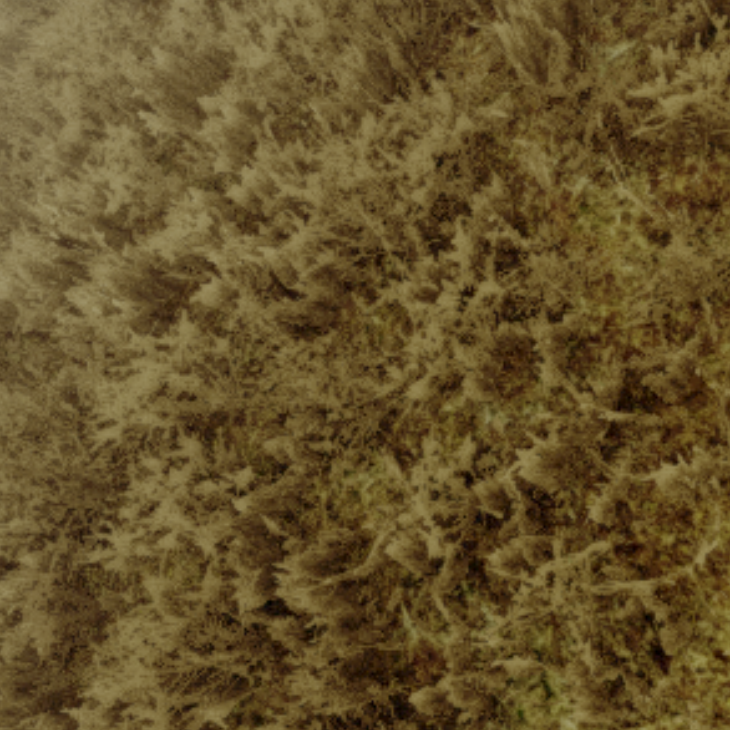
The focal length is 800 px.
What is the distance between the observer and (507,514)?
3007mm

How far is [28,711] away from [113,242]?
233 centimetres

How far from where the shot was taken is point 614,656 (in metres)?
2.69

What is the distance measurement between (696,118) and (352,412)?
1.69 meters

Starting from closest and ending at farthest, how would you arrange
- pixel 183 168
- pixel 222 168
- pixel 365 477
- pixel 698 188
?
pixel 698 188 < pixel 365 477 < pixel 222 168 < pixel 183 168

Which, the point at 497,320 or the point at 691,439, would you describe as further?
the point at 497,320

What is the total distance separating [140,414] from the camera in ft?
10.8

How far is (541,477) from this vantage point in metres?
2.76

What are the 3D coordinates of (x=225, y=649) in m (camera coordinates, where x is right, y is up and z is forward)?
(-0.55, -1.15, 3.31)

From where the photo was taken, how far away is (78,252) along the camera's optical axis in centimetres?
437

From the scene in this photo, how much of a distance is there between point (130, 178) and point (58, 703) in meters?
2.55

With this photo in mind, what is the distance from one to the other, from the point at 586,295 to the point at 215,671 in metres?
2.20

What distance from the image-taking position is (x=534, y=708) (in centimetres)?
278

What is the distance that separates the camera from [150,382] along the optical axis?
3285 millimetres

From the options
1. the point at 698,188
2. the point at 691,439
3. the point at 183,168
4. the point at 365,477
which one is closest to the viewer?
the point at 691,439

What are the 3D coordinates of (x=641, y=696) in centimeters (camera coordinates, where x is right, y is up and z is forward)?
(86, -101, 240)

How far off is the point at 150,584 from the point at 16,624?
1.39 m

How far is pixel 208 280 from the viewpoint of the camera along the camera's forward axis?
13.6 ft

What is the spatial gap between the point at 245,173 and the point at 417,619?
2131mm

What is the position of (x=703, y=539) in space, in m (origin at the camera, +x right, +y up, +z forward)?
(1.08, -0.55, 2.46)

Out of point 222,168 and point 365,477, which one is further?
point 222,168

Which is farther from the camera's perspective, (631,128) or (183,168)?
(183,168)

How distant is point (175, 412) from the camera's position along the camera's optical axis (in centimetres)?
346
